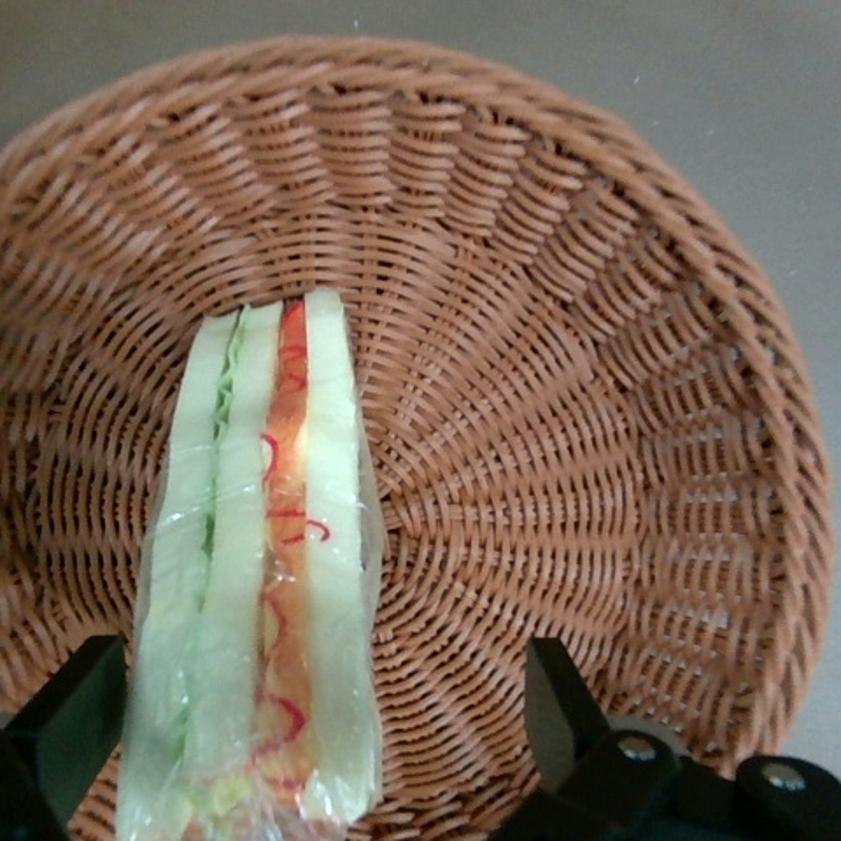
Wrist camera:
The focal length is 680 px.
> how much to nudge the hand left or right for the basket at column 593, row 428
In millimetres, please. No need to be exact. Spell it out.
Eighty-six millimetres right.
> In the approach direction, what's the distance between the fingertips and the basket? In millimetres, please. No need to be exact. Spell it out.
Seventy-eight millimetres.
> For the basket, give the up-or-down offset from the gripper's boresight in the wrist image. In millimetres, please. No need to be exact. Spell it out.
Forty millimetres up.
